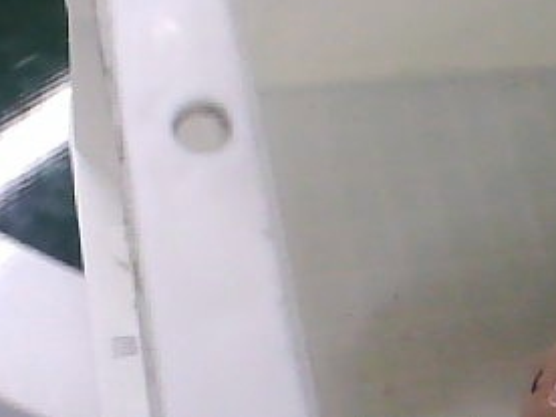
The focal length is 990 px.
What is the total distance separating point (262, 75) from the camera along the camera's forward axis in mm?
339

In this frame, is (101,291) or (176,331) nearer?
(176,331)

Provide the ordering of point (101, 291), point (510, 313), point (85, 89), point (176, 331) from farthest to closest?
point (510, 313) > point (85, 89) > point (101, 291) > point (176, 331)

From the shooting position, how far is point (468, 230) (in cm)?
35.8

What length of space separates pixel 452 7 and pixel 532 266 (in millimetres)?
96

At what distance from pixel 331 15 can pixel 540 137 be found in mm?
104

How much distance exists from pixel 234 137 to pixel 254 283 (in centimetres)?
1.6

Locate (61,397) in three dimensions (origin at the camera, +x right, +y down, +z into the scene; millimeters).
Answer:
(-77, 67, 352)

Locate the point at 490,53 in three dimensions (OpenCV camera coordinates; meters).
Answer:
(0.079, -0.058, 0.377)

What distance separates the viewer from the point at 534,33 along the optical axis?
376mm

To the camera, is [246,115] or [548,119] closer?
[246,115]

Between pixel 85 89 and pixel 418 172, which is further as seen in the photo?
pixel 418 172

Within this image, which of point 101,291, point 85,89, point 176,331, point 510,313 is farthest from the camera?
point 510,313

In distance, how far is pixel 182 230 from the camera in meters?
0.101

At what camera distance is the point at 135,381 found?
8.16 inches

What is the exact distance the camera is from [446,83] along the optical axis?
37.6 centimetres

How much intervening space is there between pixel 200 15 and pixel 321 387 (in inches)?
8.69

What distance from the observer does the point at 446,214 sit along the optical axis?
1.170 feet

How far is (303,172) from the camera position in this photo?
34.8 cm

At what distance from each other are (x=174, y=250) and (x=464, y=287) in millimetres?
262

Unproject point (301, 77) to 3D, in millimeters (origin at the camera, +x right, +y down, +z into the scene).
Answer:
(8, -46, 351)

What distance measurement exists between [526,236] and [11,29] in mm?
296

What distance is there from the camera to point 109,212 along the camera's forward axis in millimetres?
310
